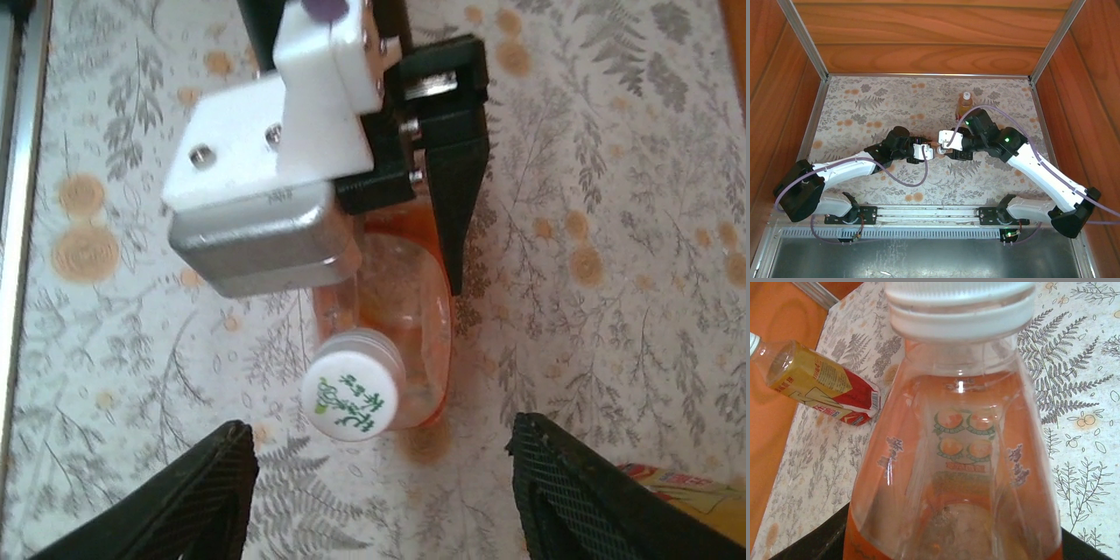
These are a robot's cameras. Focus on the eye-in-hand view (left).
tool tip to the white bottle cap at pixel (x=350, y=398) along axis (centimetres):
3.1
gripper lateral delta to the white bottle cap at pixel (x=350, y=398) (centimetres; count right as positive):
-0.9
